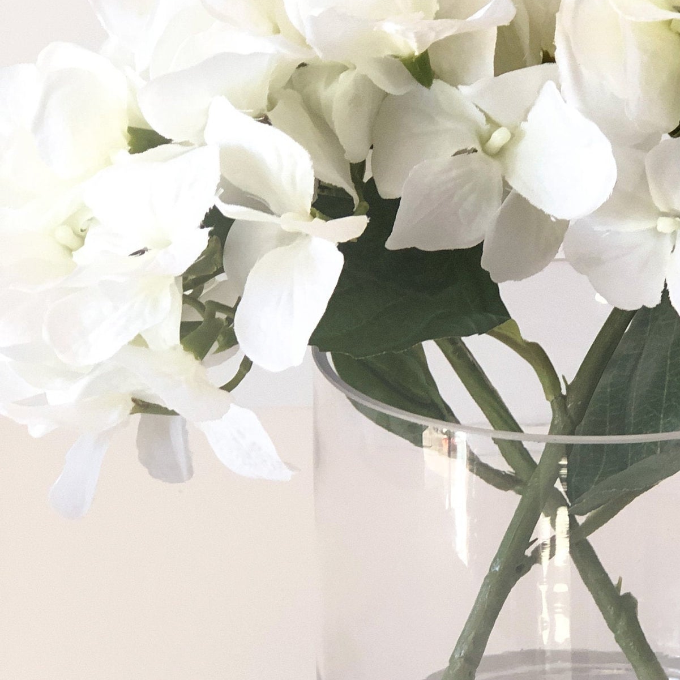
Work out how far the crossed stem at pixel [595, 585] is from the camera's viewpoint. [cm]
I'd estimate 62.0 centimetres.
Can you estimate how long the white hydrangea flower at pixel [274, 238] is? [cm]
4.8 centimetres end to end.
